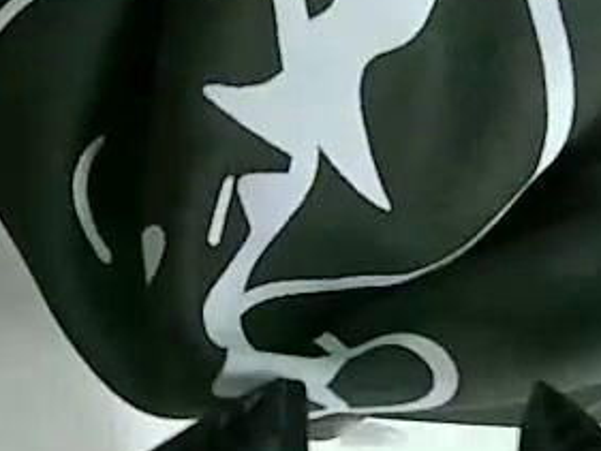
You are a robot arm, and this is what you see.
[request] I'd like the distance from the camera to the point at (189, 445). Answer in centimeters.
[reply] The point at (189, 445) sits about 11.6 cm away.
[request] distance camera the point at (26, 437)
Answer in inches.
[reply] Roughly 8.7 in.
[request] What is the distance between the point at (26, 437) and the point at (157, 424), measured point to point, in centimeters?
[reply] Approximately 2.9 cm.
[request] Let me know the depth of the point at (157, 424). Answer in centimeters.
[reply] The point at (157, 424) sits about 22.3 cm away.
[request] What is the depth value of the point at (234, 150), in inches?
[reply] 5.4 in or so.
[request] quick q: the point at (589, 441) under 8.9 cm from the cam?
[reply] No
